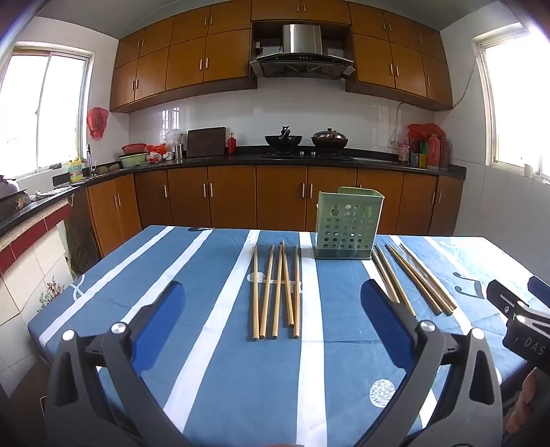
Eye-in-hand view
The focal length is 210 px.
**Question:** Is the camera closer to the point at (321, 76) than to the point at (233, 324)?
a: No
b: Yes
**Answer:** a

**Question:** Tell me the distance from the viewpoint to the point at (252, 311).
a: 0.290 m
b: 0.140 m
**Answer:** a

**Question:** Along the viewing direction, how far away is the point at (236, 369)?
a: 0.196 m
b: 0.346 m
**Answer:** a

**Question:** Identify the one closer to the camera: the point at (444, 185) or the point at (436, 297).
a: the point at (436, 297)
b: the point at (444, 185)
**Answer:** a

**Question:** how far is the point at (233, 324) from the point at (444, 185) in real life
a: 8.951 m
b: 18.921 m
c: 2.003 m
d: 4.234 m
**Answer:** c

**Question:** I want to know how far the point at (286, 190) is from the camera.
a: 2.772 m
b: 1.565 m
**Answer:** b

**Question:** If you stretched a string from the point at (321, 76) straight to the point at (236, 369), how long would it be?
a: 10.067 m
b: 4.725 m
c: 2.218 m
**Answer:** c

